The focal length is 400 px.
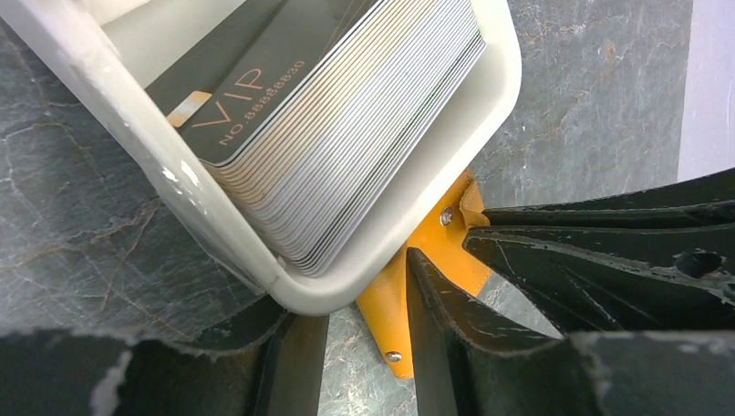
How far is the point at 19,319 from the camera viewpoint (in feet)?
0.32

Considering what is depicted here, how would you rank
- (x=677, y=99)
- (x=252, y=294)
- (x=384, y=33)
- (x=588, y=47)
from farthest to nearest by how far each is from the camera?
(x=677, y=99), (x=588, y=47), (x=252, y=294), (x=384, y=33)

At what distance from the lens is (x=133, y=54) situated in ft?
0.34

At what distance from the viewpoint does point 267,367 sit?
6.1 centimetres

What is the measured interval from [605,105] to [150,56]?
0.33 metres

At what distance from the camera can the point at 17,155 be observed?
0.304 feet

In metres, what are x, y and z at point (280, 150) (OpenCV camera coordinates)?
(-0.017, -0.011, 0.075)

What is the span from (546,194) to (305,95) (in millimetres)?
233

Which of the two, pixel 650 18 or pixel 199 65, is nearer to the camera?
pixel 199 65

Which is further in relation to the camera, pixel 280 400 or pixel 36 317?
pixel 36 317

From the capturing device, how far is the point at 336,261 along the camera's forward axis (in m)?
0.09

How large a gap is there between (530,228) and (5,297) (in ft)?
0.50

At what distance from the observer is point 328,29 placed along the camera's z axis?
0.08 metres

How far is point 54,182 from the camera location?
0.320ft

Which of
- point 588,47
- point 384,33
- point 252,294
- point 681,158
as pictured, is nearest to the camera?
point 384,33

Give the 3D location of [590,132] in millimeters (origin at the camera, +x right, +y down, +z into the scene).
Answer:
(174, -59, 304)

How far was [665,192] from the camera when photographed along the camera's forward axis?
0.395 feet

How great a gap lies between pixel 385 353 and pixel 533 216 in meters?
0.09

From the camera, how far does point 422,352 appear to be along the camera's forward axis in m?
0.10

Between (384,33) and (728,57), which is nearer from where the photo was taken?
(384,33)

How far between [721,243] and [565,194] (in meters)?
0.20

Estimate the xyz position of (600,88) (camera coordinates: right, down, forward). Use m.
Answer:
(0.183, -0.094, 0.307)

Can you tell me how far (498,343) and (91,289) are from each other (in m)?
0.10
